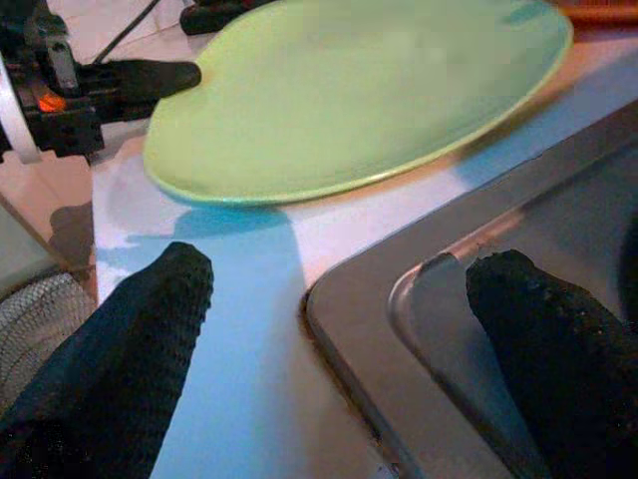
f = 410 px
The range from the camera to the spot at pixel column 213, row 43 is 0.290 m.
From the lens, the plate located at column 349, row 95 is about 0.223 m away.
Checking the spot at pixel column 52, row 103 against the spot at pixel column 187, row 285, the farther from the camera turns out to be the spot at pixel column 52, row 103.
